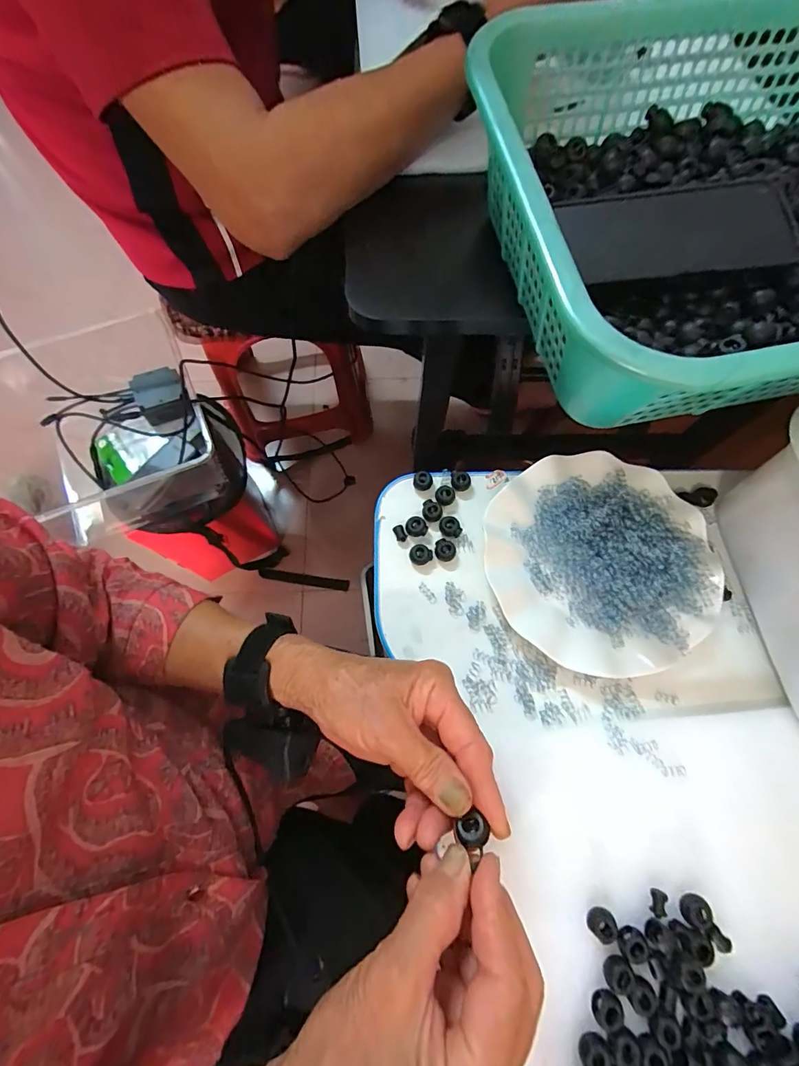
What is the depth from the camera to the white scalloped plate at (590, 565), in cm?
35.4
